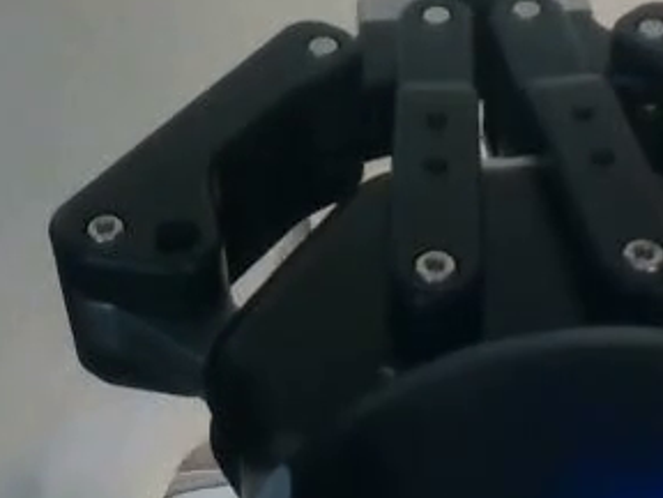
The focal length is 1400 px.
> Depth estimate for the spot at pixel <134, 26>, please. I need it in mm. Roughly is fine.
519 mm
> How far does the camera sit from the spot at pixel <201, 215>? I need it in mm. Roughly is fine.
158 mm
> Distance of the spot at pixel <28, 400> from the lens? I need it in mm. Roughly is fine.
679 mm
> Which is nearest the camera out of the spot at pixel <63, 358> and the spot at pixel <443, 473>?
the spot at pixel <443, 473>
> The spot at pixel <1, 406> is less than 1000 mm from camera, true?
yep
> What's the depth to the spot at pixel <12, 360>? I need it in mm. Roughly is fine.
658 mm
